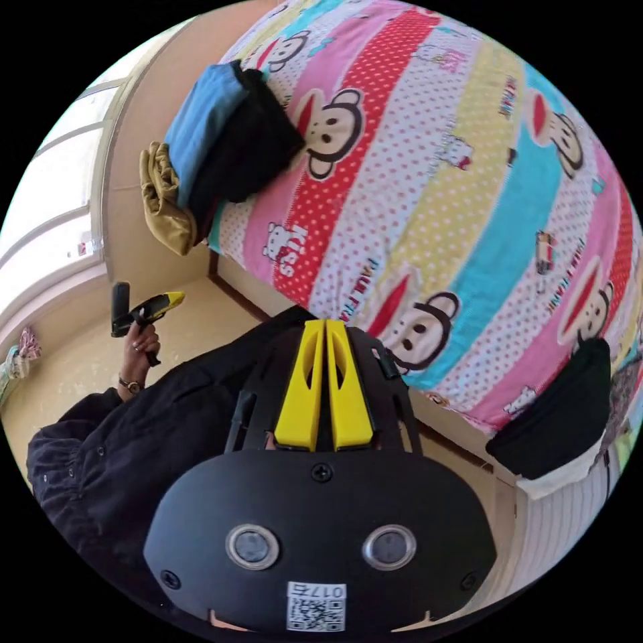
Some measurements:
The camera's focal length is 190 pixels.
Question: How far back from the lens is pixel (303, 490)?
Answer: About 1.6 inches.

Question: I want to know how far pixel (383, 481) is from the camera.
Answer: About 1.6 inches.

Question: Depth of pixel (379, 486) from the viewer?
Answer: About 1.6 inches.

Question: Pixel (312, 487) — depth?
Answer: About 1.6 inches.

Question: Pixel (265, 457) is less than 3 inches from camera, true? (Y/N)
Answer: Y.

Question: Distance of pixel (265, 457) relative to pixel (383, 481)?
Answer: About 1.4 inches.

